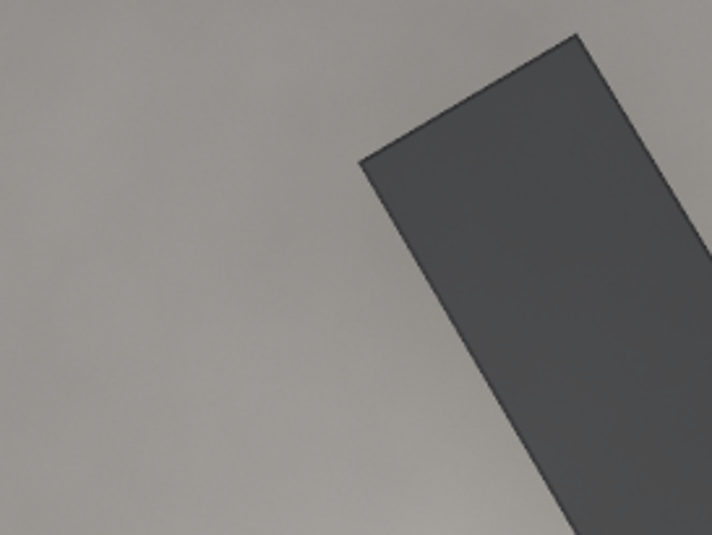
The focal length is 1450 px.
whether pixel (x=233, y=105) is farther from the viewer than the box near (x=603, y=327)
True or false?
true
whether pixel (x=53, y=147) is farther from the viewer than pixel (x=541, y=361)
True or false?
true
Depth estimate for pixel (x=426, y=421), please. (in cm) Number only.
28.3
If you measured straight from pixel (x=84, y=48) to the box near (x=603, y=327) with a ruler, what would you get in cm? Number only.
12.1
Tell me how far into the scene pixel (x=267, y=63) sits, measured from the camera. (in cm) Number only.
28.4
